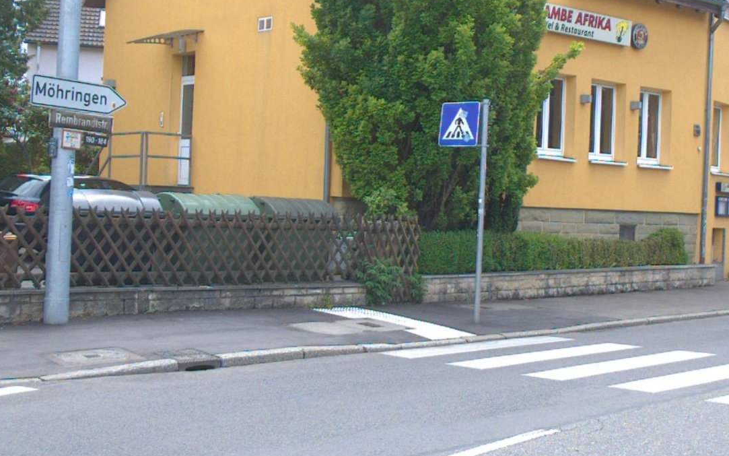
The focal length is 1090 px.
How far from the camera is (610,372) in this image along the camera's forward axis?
11381mm

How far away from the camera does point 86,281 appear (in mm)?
12861

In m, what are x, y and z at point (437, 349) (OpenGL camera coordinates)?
(0.86, -1.37, -12.86)

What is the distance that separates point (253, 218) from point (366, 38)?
371 cm

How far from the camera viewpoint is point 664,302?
19.8 metres

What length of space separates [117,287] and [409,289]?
16.7 ft

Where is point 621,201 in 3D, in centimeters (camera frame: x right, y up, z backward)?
(538, 52, -2269)

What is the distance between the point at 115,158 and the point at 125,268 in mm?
9579

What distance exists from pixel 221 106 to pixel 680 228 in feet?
33.3

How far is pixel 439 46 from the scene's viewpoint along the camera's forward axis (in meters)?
16.2

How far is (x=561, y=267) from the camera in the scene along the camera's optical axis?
20.3m

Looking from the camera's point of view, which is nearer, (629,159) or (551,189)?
(551,189)

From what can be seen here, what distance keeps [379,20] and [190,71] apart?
749cm

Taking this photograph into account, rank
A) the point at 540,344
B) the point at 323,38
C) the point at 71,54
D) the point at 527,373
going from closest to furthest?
the point at 527,373, the point at 540,344, the point at 323,38, the point at 71,54

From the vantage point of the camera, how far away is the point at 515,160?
701 inches

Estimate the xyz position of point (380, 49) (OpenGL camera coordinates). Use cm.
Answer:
(25, 258, -1646)

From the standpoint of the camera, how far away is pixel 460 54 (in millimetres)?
17182

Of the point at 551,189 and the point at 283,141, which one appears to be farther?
the point at 551,189

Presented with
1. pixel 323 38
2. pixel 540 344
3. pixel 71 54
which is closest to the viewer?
pixel 540 344

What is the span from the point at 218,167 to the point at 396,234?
6082 millimetres

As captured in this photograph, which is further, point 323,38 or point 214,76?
point 214,76

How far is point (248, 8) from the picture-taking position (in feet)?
67.6

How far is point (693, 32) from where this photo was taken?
24.0m
